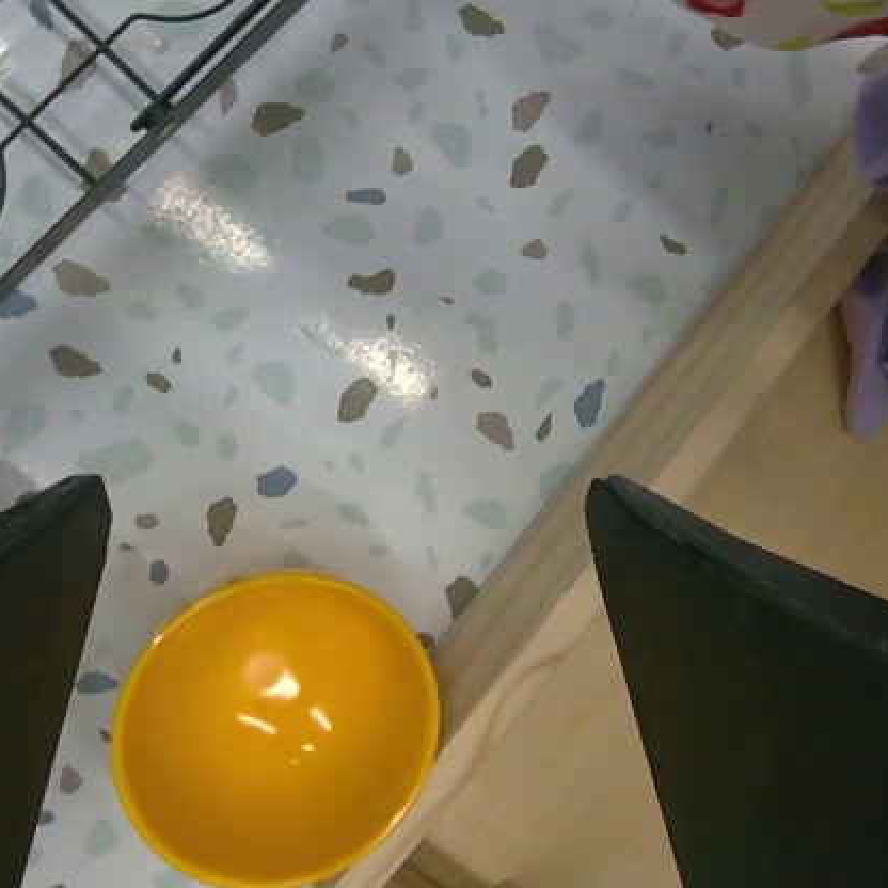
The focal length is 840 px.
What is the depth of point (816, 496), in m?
0.385
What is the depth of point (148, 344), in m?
0.317
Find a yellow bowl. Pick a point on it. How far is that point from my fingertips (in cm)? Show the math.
Where the fingertips would meet: at (344, 490), depth ≈ 14.9 cm
Yellow bowl: at (276, 733), depth ≈ 31.6 cm
Ahead = object depth - fingertip depth = 31.6 - 14.9 = 16.7 cm
Right of the fingertips ≈ -2.7 cm
Down from the fingertips ≈ 11.2 cm
Straight-line distance = sqrt(ahead^2 + right^2 + down^2) = sqrt(16.7^2 + (-2.7)^2 + 11.2^2) = 20.3 cm
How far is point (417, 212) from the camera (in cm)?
33.6
